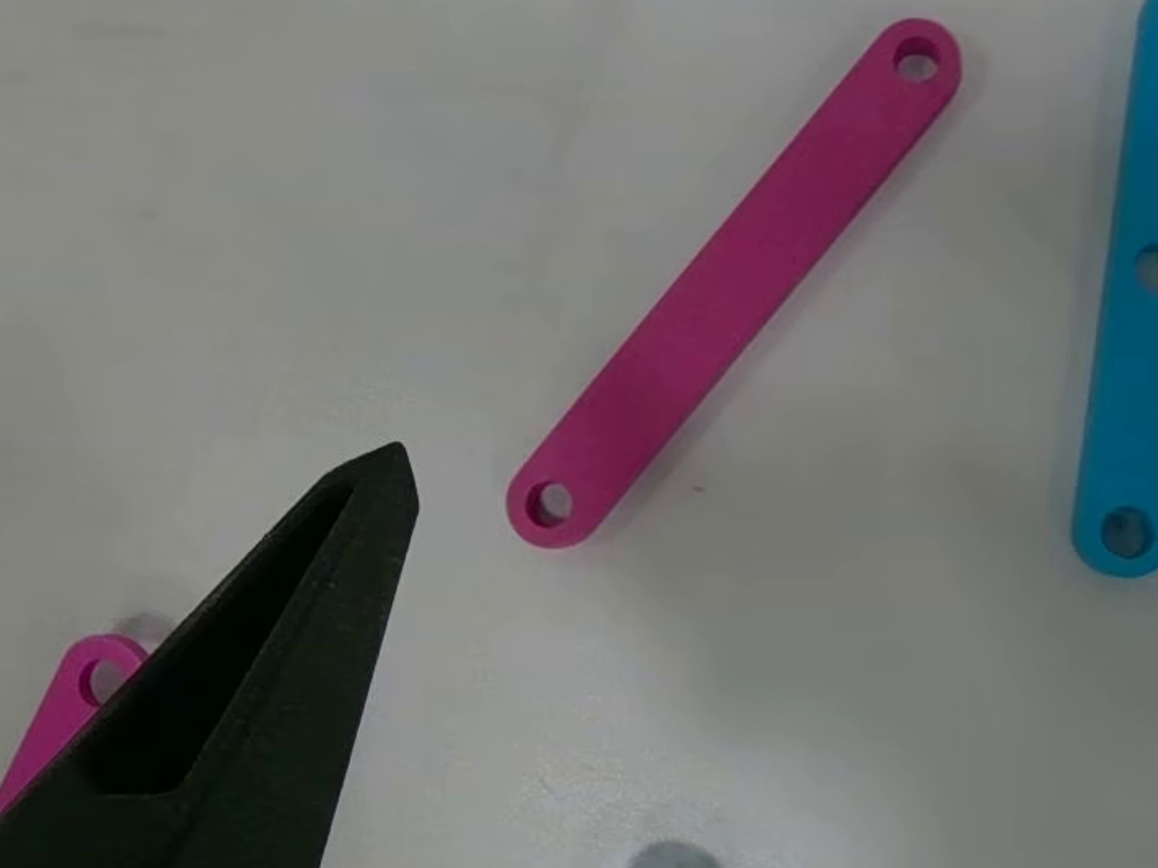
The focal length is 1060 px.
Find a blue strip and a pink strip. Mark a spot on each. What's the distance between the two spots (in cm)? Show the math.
Blue strip: at (1147, 350), depth ≈ 19.8 cm
Pink strip: at (880, 111), depth ≈ 20.5 cm
Difference in the image plane ≈ 6.8 cm
Depth difference = 20.5 - 19.8 = 0.7 cm
Total distance = √(difference in the image plane² + depth difference²) = √(6.8² + 0.7²) = 6.8 cm
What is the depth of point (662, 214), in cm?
21.6
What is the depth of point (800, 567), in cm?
20.8
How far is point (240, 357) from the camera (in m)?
0.221
